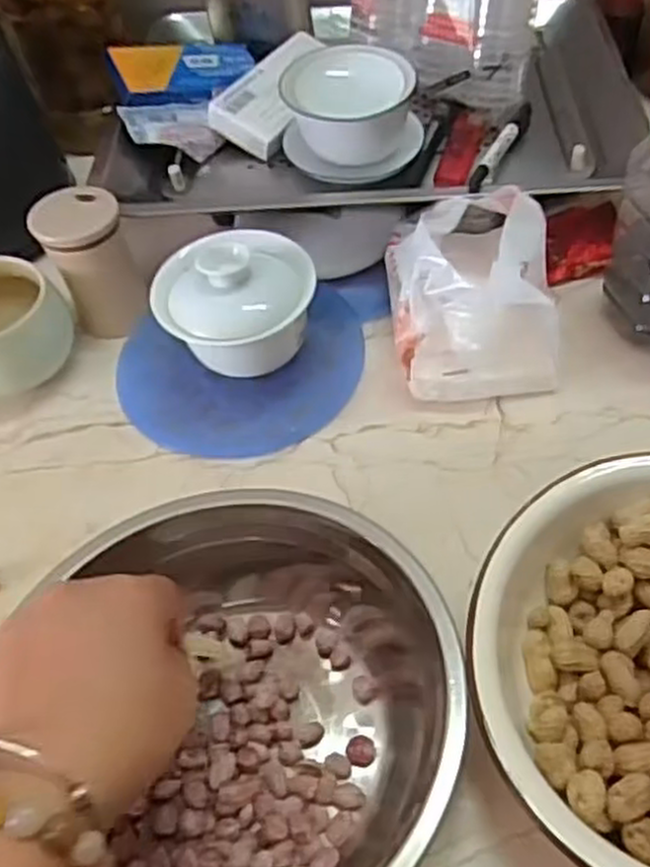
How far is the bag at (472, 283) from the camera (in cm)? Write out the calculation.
Edges: (469, 196), (469, 400)
Actual size ≈ 12.6 cm
Size in pixels = 400 − 196 = 204 px
Focal length ≈ 780 px
Depth = focal length × actual size / size in pixels = 780 × 12.6 / 204 = 48.2 cm
